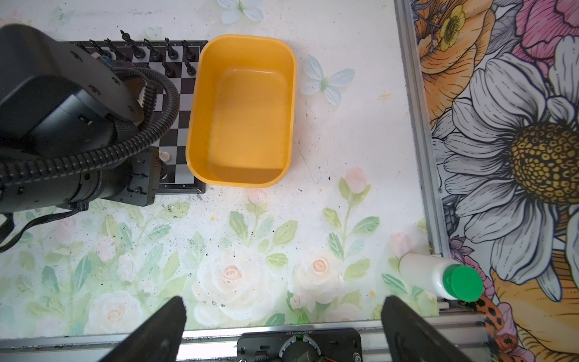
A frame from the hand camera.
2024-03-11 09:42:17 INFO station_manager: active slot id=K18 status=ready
What's the camera depth reading for the yellow tray seen at (200, 93), in mm? Roughly is fine.
341 millimeters
Can you tell me which is farther away, point (70, 302) or point (403, 341)?
point (70, 302)
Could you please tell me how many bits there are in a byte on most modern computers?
Eight bits
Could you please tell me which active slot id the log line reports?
The active slot id is K18.
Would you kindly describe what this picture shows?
A robot arm reaches over a floral-patterned table that holds a yellow tray and a chessboard with dark pieces along its far edge.
Depth comparison between point (438, 28) and point (507, 346): which is farther?
point (438, 28)
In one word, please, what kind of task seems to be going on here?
Manipulation
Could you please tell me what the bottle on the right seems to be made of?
It seems to be made of plastic.
